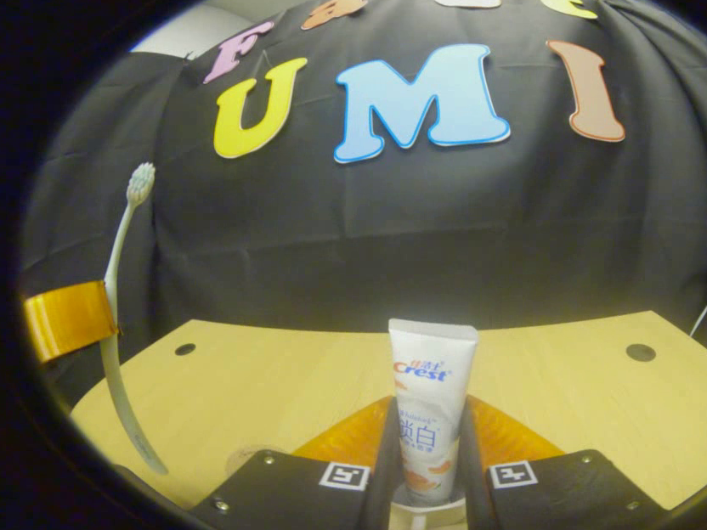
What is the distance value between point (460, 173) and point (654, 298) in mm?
565

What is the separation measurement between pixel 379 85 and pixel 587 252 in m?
0.59

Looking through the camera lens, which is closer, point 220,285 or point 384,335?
point 384,335

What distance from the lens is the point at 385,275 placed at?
54.0 centimetres

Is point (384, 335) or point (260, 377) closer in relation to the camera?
point (260, 377)

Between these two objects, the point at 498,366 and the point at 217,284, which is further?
the point at 217,284

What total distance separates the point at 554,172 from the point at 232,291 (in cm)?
81.8

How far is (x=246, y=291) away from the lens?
68.5cm

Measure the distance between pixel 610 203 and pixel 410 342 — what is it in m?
0.55

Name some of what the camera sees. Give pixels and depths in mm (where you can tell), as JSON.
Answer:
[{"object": "desk", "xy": [606, 403], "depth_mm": 168}, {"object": "toothbrush", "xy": [120, 249]}, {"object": "tube", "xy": [430, 403], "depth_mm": 106}]

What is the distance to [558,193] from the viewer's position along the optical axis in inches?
15.00

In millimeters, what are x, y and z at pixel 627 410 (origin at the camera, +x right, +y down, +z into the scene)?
(289, 193, 140)

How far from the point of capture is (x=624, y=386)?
17.6 cm

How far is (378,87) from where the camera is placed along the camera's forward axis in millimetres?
463

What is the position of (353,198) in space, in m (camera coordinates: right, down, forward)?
(-0.006, -0.150, 0.532)

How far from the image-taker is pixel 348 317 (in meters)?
0.59

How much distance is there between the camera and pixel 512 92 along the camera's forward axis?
360mm

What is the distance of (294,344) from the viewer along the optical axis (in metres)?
0.49
